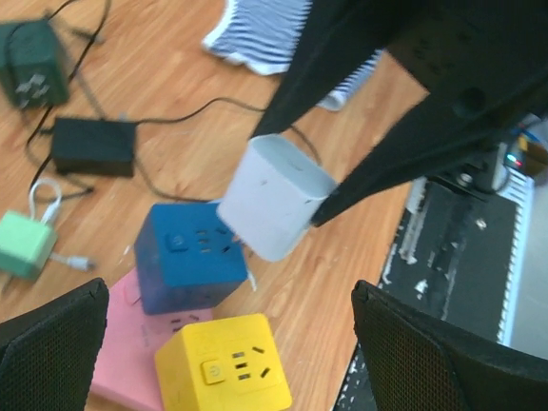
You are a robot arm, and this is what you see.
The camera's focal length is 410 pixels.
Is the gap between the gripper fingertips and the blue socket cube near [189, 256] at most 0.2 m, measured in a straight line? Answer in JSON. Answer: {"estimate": true}
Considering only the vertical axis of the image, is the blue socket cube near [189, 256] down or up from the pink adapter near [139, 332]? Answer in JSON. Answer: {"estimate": "up"}
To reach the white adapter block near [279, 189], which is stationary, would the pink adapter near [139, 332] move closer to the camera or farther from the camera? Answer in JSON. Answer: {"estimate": "closer"}
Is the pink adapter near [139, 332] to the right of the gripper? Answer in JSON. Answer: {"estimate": false}
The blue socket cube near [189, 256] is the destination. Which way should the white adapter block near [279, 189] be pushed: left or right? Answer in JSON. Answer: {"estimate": "left"}
